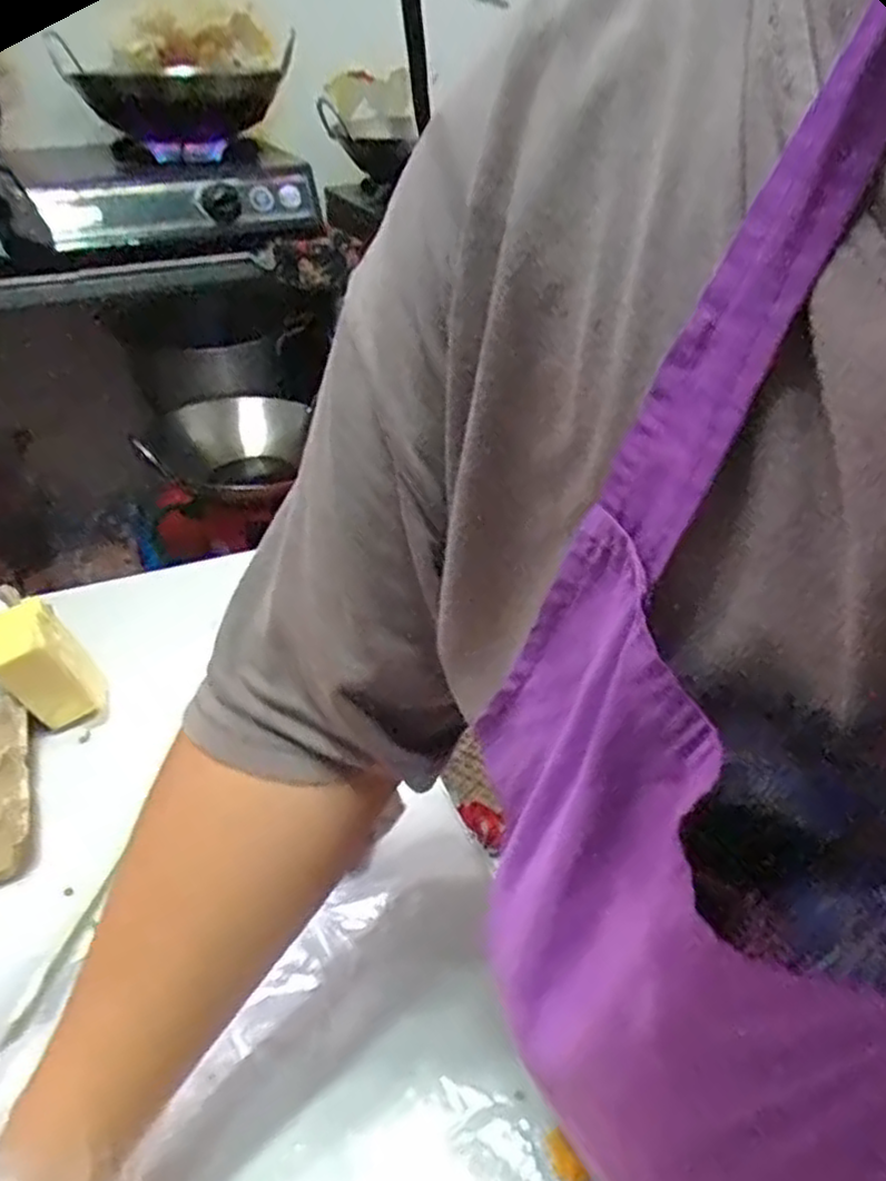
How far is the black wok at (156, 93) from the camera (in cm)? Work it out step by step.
Edges: (49, 56), (291, 59)
Physical span: about 37.3 cm
Apparent span = sqrt((291 - 49)^2 + (59 - 56)^2) = 242 px
Focal length: about 800 px
Depth = focal length * physical span / apparent span = 800 * 37.3 / 242 = 123.3 cm
